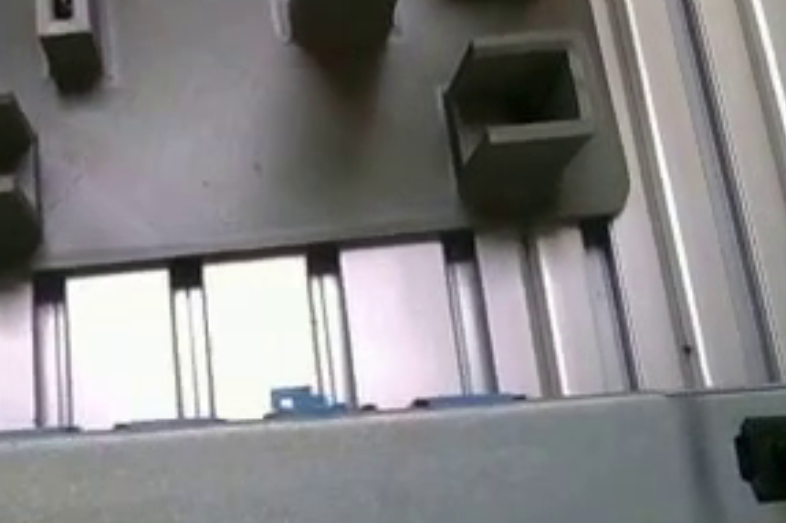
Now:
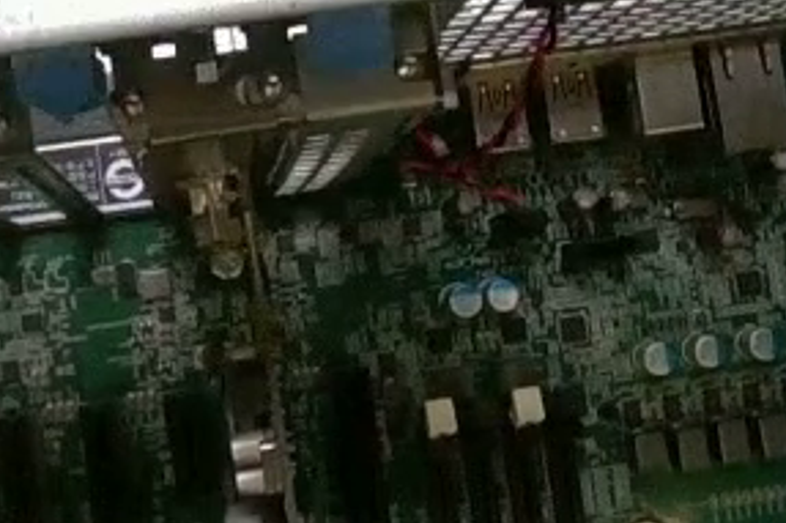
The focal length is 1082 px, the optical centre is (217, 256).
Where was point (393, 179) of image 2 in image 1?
out of view
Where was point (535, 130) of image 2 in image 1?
out of view
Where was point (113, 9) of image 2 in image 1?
out of view
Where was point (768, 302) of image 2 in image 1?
out of view
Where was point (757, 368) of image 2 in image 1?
out of view
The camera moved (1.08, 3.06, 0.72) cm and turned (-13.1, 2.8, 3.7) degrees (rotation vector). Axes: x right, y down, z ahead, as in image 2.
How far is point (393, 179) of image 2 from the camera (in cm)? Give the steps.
Match in image 1: out of view, so can't triangulate
Depth: about 27.1 cm
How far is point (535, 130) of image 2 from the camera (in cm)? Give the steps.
Match in image 1: out of view, so can't triangulate
Depth: about 26.6 cm
